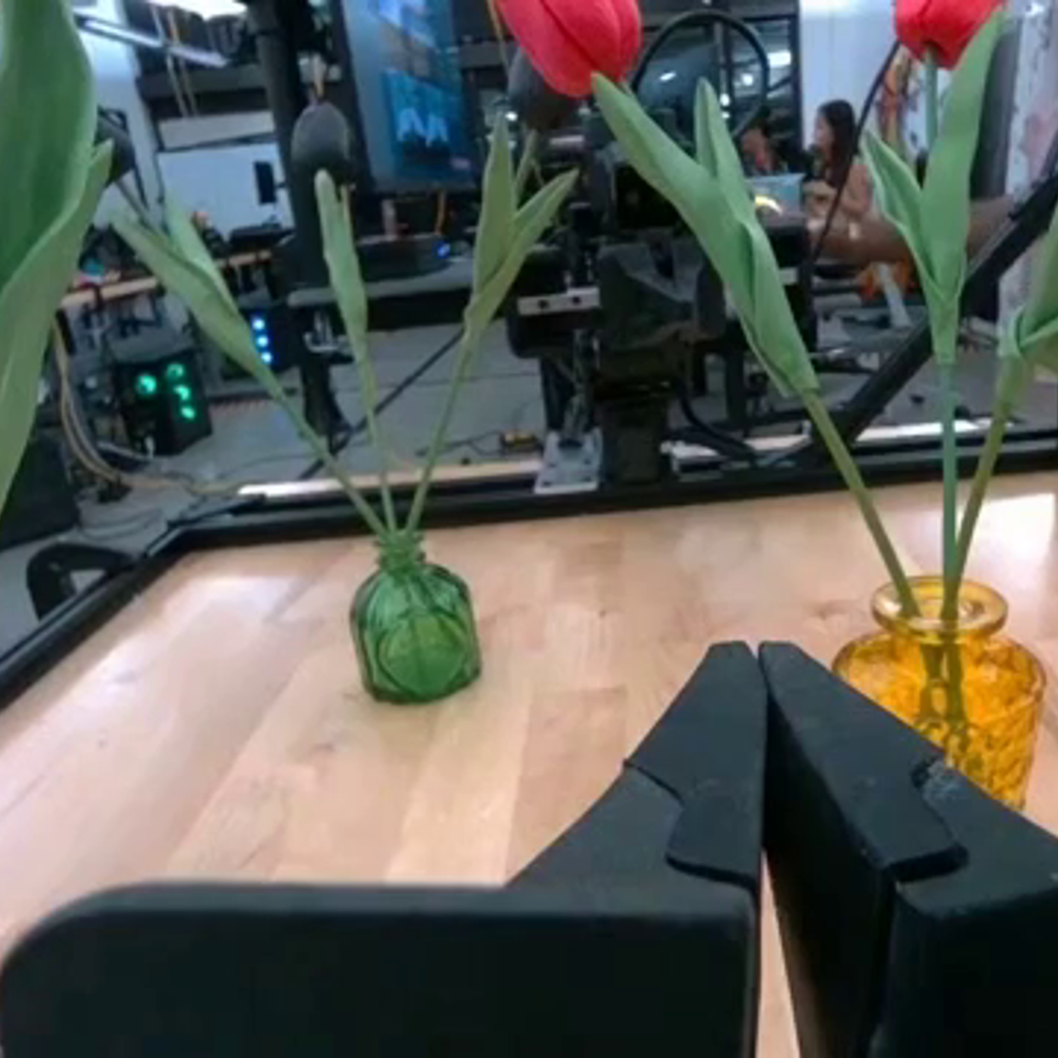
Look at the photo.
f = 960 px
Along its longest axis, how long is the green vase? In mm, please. 87 mm
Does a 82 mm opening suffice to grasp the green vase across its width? yes
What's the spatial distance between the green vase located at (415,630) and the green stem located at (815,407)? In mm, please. 271 mm
